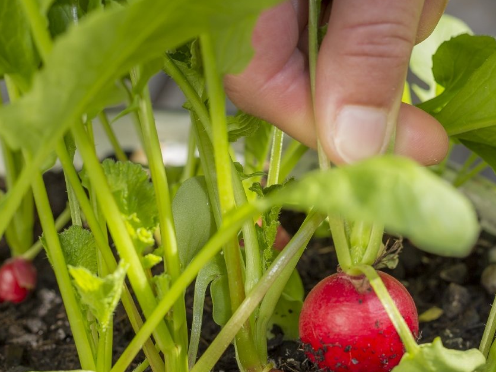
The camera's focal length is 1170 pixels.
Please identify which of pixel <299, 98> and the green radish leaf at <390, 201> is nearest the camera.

Looks like the green radish leaf at <390, 201>.

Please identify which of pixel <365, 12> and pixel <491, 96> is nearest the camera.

Looks like pixel <365, 12>.

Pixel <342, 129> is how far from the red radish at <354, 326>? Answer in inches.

It comes to 2.2 in.

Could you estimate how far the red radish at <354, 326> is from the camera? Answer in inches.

It's about 12.4 in away.

